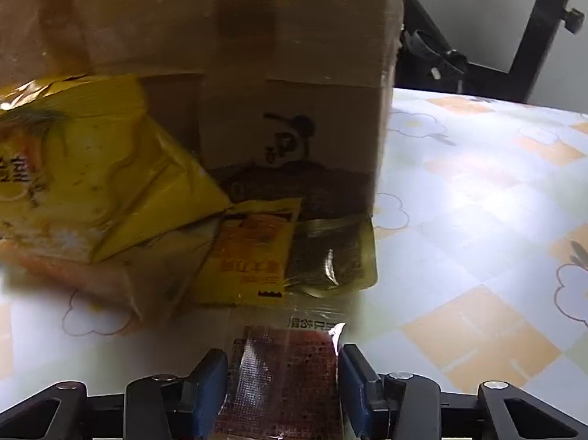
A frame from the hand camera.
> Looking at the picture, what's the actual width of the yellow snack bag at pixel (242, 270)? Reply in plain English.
The width of the yellow snack bag at pixel (242, 270) is 0.038 m.
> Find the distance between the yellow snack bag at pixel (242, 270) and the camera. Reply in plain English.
From where the picture was taken, the yellow snack bag at pixel (242, 270) is about 0.204 m away.
